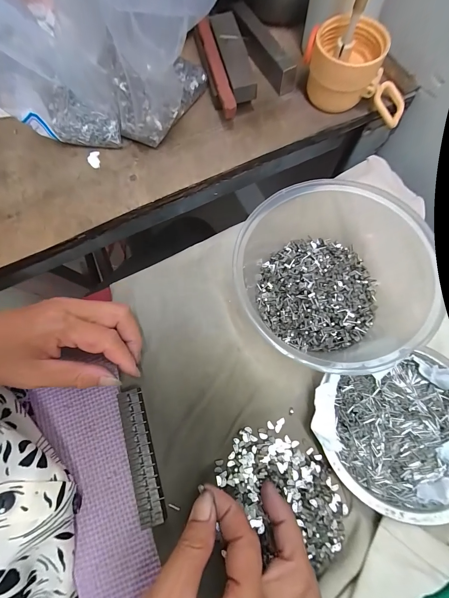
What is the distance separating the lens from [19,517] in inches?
6.94

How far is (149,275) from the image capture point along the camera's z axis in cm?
27.2

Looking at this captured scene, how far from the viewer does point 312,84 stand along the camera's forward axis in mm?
258

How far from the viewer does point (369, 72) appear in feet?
0.769

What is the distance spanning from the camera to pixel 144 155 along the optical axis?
0.895ft

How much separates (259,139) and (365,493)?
318mm

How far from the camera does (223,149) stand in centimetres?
27.1

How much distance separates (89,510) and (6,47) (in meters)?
0.406

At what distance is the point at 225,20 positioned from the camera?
273 millimetres

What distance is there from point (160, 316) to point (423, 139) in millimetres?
342

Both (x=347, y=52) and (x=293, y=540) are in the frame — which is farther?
(x=347, y=52)

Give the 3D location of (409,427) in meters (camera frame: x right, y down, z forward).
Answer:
(0.145, 0.101, 0.208)

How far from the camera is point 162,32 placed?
0.190 metres

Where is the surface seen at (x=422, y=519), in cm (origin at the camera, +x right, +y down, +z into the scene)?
(13.2, 14.7, 17.7)

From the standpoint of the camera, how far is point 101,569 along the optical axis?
0.198 meters

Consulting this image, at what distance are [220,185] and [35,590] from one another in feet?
1.298

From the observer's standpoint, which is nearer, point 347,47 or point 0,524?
point 0,524

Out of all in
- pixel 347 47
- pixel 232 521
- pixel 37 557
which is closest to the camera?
pixel 232 521

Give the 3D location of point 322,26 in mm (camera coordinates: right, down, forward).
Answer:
(88, -244, 237)

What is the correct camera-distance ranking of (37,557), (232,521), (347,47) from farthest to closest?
1. (347,47)
2. (37,557)
3. (232,521)

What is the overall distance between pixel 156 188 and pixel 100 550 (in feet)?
1.010

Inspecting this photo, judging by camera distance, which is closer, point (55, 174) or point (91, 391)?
point (91, 391)

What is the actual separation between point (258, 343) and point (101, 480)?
0.171m
